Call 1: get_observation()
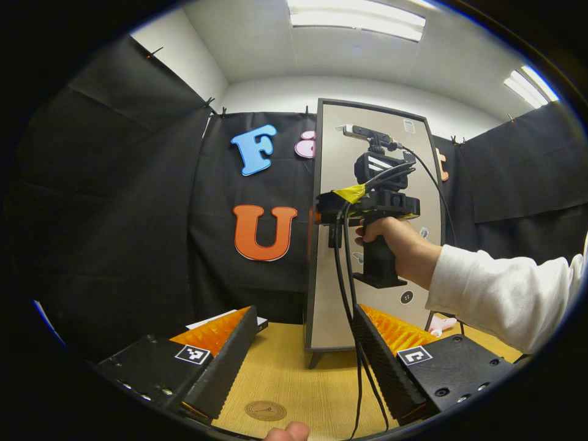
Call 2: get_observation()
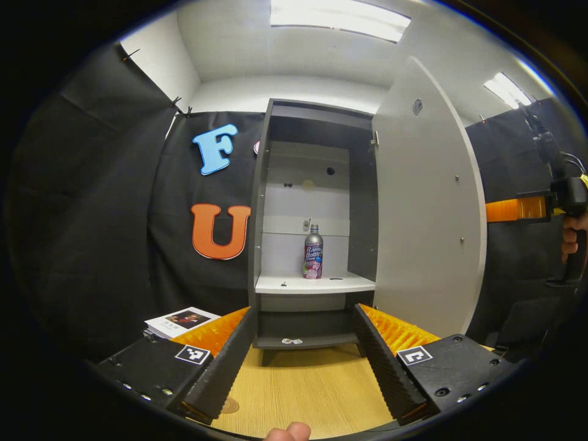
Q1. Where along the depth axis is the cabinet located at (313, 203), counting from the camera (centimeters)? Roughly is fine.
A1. It's about 76 centimetres away.

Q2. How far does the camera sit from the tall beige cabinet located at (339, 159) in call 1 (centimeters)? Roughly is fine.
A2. Maybe 47 centimetres.

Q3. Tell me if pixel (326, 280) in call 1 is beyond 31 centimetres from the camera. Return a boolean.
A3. True

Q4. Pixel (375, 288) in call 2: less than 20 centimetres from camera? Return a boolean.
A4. False

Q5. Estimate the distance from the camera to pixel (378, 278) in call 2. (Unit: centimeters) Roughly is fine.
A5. The camera is 47 centimetres from pixel (378, 278) in call 2.

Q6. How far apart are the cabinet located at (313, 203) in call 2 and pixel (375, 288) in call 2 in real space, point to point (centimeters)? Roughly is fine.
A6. 43 centimetres or so.

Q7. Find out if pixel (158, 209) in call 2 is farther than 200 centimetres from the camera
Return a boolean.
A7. False

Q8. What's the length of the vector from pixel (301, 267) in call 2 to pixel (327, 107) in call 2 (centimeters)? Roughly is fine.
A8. Looks like 66 centimetres.

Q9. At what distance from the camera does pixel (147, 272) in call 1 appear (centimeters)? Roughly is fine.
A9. Looks like 64 centimetres.

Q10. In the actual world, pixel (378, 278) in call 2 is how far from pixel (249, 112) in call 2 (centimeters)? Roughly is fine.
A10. approx 125 centimetres

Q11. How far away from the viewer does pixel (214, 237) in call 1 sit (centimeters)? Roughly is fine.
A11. That's 87 centimetres.

